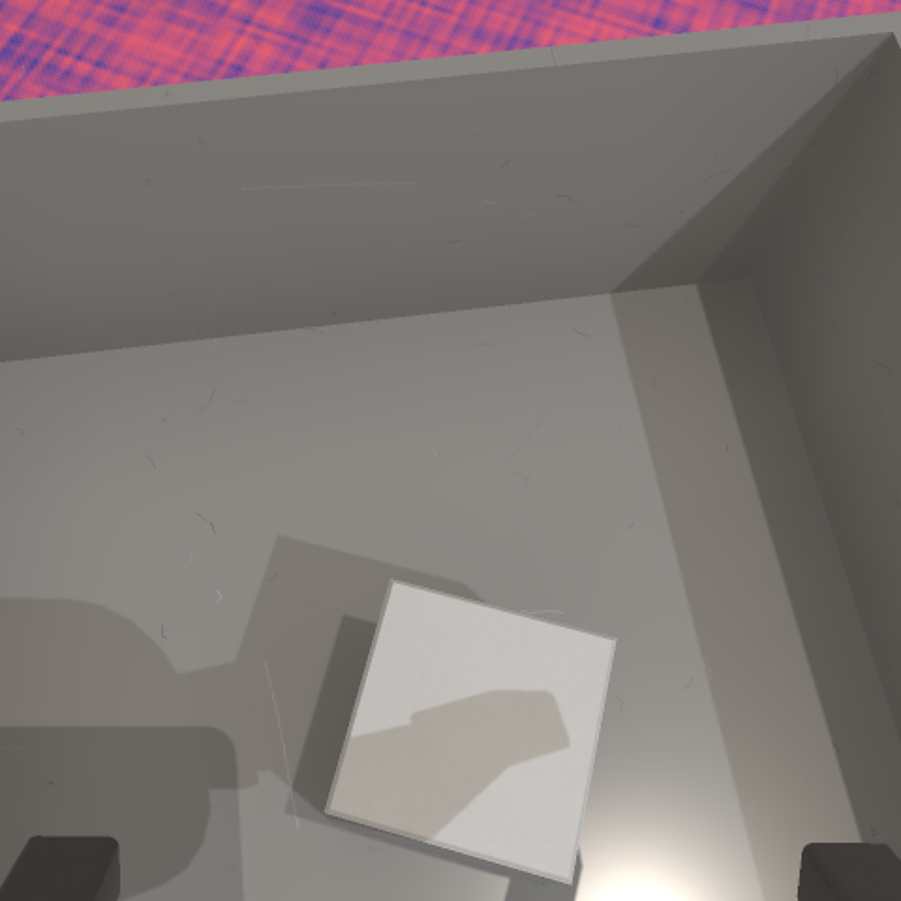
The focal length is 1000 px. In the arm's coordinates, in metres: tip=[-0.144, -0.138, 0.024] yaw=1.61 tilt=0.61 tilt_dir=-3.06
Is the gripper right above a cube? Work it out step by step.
Cube: at (473, 734)
Where the gripper would land, going straight down: (433, 876)
Gap right in the picture ≈ 0.005 m
Gap up in the picture ≈ 0.020 m
Picture right, in the arm's axes = (cos(yaw), sin(yaw)) = (cos(1.61), sin(1.61)) = (-0.039, 0.999)
Picture up, in the arm's axes = (-sin(yaw), cos(yaw)) = (-0.999, -0.039)
Move = gap right × picture right + gap up × picture up = 0.005 × (-0.039, 0.999) + 0.020 × (-0.999, -0.039) = (-0.020, 0.004) m
Target = tip + move = (-0.144, -0.138) + (-0.020, 0.004) = (-0.164, -0.134) m
Length of the move = √((-0.020)² + 0.004²) = 0.02040 m
Lined up (within 0.02 m)? 0.02040 ≥ 0.02, so no
